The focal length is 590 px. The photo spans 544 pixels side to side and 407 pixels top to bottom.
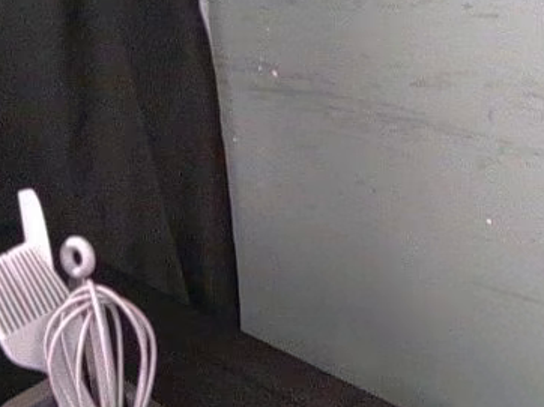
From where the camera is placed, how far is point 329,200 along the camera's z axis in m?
0.848

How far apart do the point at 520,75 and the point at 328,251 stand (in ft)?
1.250

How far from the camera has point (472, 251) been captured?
0.734 m

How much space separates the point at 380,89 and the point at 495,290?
29.0 centimetres

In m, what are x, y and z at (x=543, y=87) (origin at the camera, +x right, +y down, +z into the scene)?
(0.281, -0.120, 0.611)

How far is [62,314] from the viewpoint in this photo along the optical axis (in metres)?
0.253

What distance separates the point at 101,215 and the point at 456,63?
0.558 m

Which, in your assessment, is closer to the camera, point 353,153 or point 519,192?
point 519,192

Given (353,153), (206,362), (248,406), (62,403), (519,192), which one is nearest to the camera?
(62,403)

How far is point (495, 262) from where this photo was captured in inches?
28.34

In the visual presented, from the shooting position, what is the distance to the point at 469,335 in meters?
0.785

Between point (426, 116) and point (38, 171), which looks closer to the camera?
point (426, 116)

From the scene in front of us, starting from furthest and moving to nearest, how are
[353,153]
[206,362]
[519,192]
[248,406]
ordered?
[353,153] → [519,192] → [206,362] → [248,406]

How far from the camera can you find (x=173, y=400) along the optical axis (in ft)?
1.742

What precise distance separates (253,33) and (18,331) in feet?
2.102

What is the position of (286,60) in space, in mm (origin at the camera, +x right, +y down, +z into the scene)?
(20, -192, 804)

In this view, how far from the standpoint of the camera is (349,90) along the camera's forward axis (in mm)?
759

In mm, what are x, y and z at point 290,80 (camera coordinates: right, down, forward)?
(26, -167, 811)

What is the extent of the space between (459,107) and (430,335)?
1.090ft

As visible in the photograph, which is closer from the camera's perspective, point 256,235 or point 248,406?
point 248,406

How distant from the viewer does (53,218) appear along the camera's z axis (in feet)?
2.835

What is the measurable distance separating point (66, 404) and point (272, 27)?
630mm

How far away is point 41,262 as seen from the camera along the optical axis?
0.871 feet
